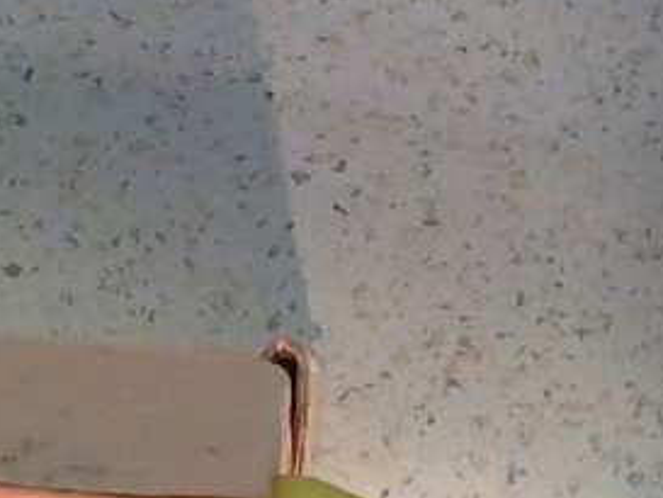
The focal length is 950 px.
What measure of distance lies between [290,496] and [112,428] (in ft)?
0.09

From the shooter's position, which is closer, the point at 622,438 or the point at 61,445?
the point at 61,445

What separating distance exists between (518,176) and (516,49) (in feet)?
0.10

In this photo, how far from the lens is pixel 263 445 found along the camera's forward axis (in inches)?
3.95

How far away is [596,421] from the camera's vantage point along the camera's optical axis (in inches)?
8.44

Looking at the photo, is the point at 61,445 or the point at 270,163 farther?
the point at 270,163

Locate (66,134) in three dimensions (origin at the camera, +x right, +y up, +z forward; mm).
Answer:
(-64, 28, 225)

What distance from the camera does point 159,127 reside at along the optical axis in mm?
225

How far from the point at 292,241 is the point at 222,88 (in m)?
0.04

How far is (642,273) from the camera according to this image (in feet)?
0.72

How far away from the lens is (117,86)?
0.743 ft

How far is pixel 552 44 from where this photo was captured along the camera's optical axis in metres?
0.23

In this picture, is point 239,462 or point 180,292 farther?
point 180,292

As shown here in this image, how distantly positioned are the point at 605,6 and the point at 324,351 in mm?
106

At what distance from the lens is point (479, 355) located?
8.53 inches

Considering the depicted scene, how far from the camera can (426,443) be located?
0.702ft

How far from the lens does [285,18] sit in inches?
9.00

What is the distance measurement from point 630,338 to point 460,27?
0.08 m

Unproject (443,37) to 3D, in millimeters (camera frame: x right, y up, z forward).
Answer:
(26, 51, 227)

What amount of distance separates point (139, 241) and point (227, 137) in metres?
0.03

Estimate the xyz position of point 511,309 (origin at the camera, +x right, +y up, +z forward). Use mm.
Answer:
(40, -13, 218)
